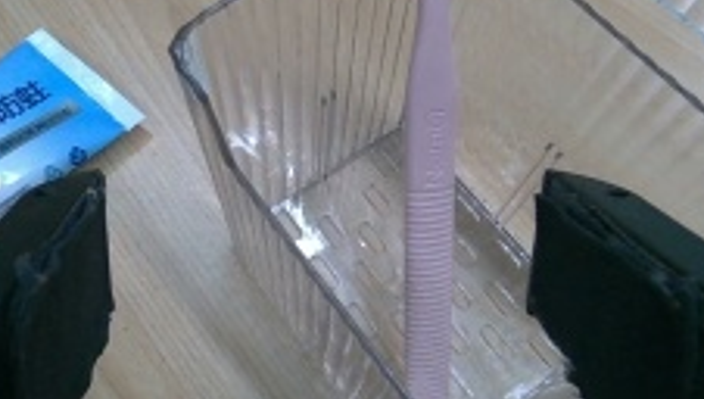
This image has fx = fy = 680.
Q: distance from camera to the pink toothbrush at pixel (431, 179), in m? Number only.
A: 0.167
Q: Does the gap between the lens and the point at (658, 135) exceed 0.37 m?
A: nope
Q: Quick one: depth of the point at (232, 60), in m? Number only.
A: 0.152
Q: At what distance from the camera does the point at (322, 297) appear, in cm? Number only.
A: 13.9
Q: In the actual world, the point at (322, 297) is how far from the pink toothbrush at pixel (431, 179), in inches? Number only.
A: 1.8
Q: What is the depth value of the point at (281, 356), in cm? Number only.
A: 21.3
